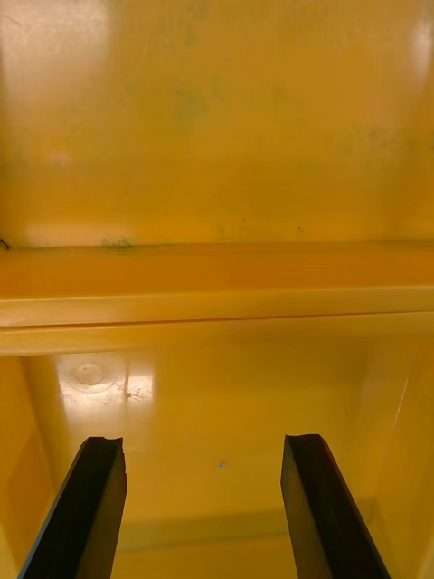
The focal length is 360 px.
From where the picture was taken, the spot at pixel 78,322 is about 0.174 meters away.
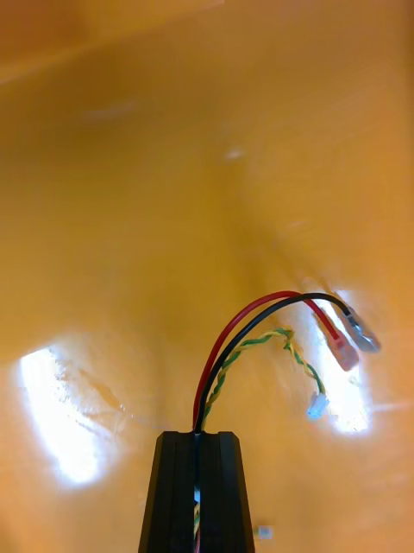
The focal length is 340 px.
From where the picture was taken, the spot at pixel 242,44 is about 0.106 meters away.
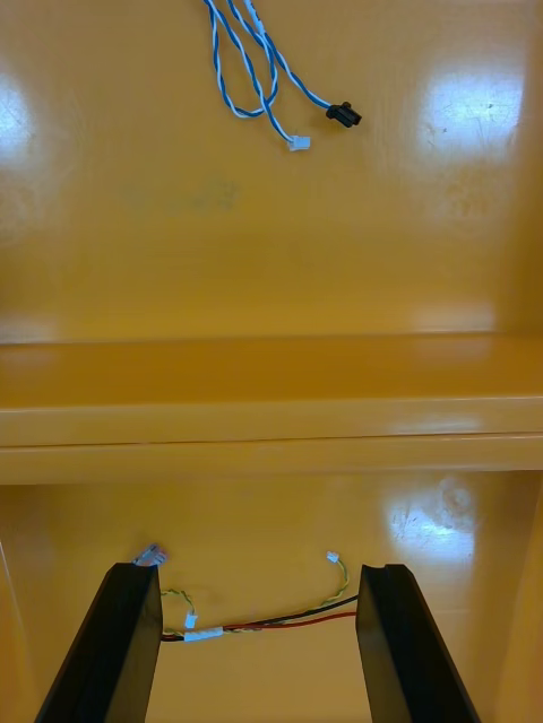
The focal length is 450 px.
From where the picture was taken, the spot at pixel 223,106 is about 0.182 meters away.
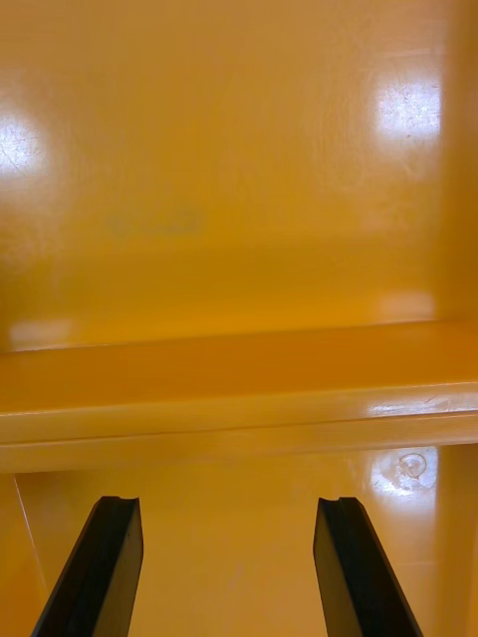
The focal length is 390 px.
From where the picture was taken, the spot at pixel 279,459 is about 0.248 meters away.
